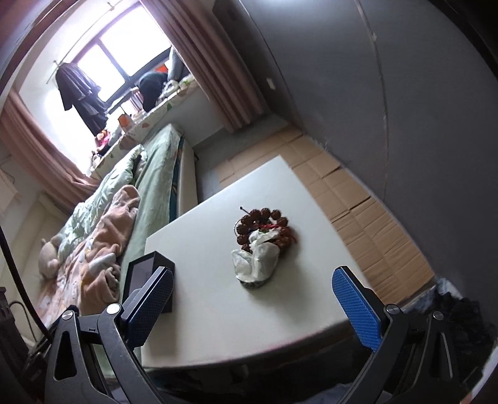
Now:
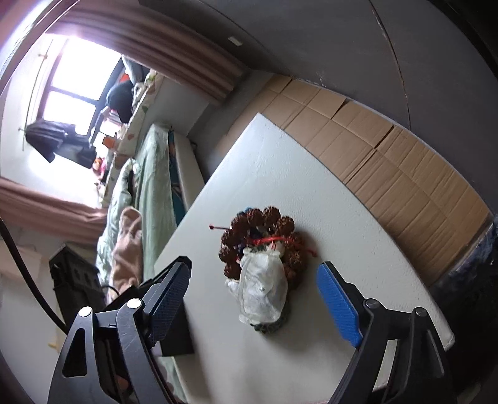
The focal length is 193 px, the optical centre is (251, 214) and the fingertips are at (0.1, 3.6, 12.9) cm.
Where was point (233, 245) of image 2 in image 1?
[247, 225]
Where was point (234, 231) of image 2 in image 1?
[251, 217]
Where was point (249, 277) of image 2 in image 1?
[252, 247]
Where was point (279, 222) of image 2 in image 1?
[280, 218]
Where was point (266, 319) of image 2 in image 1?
[257, 278]
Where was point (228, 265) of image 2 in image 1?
[242, 235]
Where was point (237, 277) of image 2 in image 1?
[246, 243]
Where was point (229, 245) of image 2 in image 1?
[245, 224]
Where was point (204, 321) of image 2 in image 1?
[194, 282]
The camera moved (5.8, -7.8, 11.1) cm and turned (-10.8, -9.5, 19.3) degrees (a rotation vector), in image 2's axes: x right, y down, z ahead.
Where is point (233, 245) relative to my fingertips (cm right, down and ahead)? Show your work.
Match in image 1: (247, 225)
Lens distortion: small
Without the rotation = (247, 225) rotated by (10.8, 9.5, -19.3) degrees = (277, 184)
Parallax in y = 184 - 245 = -61 px
Pixels from centre = 184 - 214 = -30 px
Depth = (focal length * move down - pixels from centre * move ahead) / parallax = (193 * (-7.8) - (-30) * 11.1) / (-61) = (-1505.4 - (-333)) / (-61) = -1172.4 / (-61) = 19.2 cm
Right of the camera = (x - centre x) * depth / focal length = (233 - 251) * 19.2 / 193 = -1.8 cm
Down from the camera = (y - centre y) * depth / focal length = (245 - 214) * 19.2 / 193 = 3.1 cm
From the fingertips = (right, down, depth) - fingertips = (-1.8, 3.1, 19.2) - (0.1, 3.6, 12.9) = (-1.9, -0.5, 6.3) cm
Is that point where the fingertips would close? no
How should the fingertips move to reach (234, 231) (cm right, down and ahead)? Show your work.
Match in image 1: (251, 217)
Lens distortion: small
Without the rotation = (251, 217) rotated by (10.8, 9.5, -19.3) degrees = (278, 175)
Parallax in y = 175 - 231 = -56 px
Pixels from centre = 175 - 214 = -39 px
Depth = (focal length * move down - pixels from centre * move ahead) / parallax = (193 * (-7.8) - (-39) * 11.1) / (-56) = (-1505.4 - (-432.9)) / (-56) = -1072.5 / (-56) = 19.2 cm
Right of the camera = (x - centre x) * depth / focal length = (234 - 251) * 19.2 / 193 = -1.7 cm
Down from the camera = (y - centre y) * depth / focal length = (231 - 214) * 19.2 / 193 = 1.7 cm
From the fingertips = (right, down, depth) - fingertips = (-1.7, 1.7, 19.2) - (0.1, 3.6, 12.9) = (-1.8, -1.9, 6.3) cm
Is that point where the fingertips would close? no
